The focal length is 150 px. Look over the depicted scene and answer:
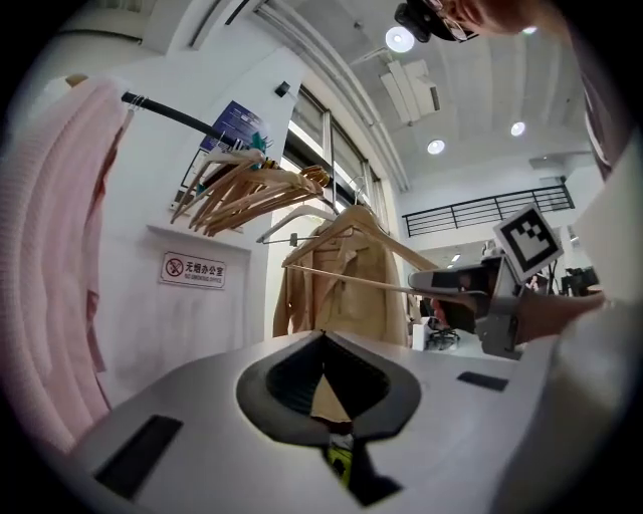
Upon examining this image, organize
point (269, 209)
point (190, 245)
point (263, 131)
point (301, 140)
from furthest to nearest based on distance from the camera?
point (301, 140), point (263, 131), point (190, 245), point (269, 209)

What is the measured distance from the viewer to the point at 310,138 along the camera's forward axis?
207.2 cm

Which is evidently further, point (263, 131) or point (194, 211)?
point (263, 131)

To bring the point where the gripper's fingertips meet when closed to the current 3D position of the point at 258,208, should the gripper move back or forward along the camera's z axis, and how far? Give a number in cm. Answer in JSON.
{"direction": "forward", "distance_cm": 20.2}

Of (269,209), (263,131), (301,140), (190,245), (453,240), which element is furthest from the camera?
(453,240)

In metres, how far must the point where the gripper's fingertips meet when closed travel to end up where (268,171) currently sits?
0.27

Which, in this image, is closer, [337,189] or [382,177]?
[337,189]

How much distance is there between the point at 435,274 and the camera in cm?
16.6

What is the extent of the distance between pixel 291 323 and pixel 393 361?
697mm

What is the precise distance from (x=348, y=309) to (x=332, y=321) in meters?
0.07

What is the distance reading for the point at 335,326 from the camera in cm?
49.6

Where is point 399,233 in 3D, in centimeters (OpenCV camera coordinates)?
(192.8, -56.3, 349.6)

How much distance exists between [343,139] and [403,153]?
2031 mm

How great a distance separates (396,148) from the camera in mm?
3498

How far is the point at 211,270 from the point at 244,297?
18.5 centimetres

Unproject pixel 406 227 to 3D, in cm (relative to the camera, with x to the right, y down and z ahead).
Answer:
(244.4, -82.8, 400.1)

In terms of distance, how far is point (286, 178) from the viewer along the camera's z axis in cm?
22.2

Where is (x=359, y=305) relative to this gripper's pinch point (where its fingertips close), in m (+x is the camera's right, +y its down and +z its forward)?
(0.118, 0.112, 0.374)

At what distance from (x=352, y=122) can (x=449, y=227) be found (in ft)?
11.64

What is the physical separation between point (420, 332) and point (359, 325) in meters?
2.67

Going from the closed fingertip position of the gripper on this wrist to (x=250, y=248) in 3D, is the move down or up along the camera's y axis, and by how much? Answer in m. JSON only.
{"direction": "up", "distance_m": 0.088}

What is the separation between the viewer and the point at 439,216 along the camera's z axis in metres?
3.50

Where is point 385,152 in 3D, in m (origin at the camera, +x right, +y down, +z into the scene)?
(1.668, -2.723, 3.342)

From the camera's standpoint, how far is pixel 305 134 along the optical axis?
2004mm

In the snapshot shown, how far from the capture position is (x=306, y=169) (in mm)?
291

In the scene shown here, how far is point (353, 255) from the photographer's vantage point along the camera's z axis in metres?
0.53

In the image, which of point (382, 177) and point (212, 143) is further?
point (382, 177)
